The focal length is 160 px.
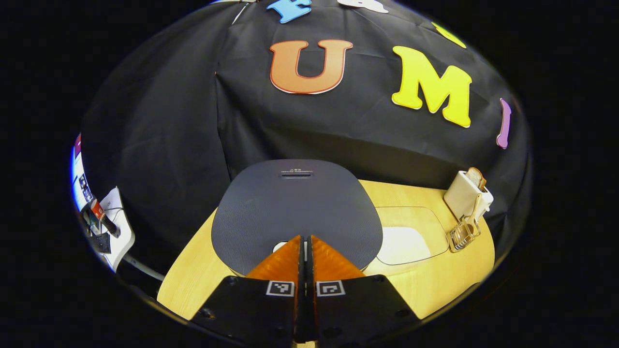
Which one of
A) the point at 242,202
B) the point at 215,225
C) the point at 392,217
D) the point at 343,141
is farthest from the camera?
the point at 343,141

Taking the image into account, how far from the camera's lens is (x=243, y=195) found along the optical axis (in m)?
0.197

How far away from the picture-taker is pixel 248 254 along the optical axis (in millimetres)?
123

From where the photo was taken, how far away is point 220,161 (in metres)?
0.650

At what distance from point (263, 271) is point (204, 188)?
0.743m

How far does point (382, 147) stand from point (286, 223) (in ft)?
1.463

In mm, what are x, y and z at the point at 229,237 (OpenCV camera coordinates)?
(-84, 75, 137)

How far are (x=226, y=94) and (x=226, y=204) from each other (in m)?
0.588

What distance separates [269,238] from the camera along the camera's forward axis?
0.473 feet

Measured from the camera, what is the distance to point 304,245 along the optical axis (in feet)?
0.410

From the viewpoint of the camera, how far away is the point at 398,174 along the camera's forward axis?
20.69 inches

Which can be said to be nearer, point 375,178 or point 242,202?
point 242,202

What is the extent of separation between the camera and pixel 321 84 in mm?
411

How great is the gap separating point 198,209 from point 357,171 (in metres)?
0.808

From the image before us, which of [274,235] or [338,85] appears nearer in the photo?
[274,235]

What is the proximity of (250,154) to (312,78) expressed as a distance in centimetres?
45.0

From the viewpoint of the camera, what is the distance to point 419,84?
29.9 centimetres

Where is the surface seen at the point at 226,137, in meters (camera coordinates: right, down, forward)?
(-0.373, -0.195, 0.610)

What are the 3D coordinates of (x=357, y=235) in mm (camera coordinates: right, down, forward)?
(54, 75, 150)

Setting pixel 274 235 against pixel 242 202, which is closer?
pixel 274 235

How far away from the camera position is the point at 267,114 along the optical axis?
0.505 m

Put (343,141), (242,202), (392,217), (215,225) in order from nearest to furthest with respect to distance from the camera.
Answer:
(215,225)
(242,202)
(392,217)
(343,141)

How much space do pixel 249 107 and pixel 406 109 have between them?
0.558 meters
